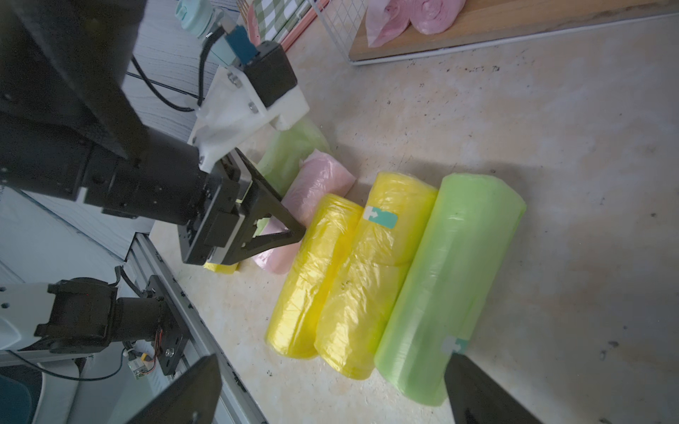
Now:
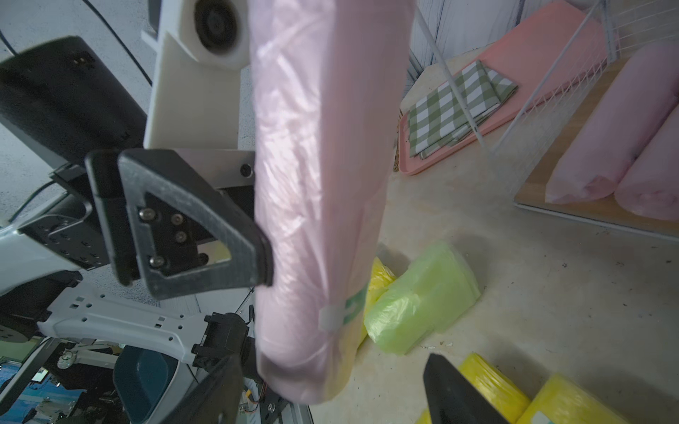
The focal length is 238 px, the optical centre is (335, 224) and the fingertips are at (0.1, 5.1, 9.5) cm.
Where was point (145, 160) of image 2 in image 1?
out of view
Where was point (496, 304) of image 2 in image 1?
[346, 156]
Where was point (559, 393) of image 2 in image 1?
[382, 183]
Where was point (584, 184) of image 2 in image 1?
[385, 5]
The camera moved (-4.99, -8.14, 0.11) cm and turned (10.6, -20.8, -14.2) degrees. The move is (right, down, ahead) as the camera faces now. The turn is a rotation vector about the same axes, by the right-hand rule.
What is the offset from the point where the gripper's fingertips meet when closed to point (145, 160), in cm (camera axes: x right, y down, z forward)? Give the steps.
Match in image 1: out of view, so can't triangulate
Estimated depth ≈ 9.4 cm
Right of the camera = (x - centre x) × depth / focal length = (145 - 335) × 9.4 / 238 = -7.5 cm
Down from the camera = (y - centre y) × depth / focal length = (160 - 224) × 9.4 / 238 = -2.5 cm
From the fingertips = (right, down, depth) - fingertips = (-7.5, -2.5, 9.4) - (0.1, 5.1, 9.5) = (-7.6, -7.6, -0.1) cm
Between the fingers? no
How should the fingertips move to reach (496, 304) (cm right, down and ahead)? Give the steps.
Match in image 1: (346, 156)
Lens distortion: small, but non-square pixels can throw off triangulation
Estimated depth ≈ 24.6 cm
Right of the camera ≈ 16.7 cm
Down from the camera ≈ 7.6 cm
From the fingertips = (right, down, depth) - fingertips = (16.7, 7.6, 24.6) - (0.1, 5.1, 9.5) = (16.6, 2.5, 15.1) cm
Between the fingers? no
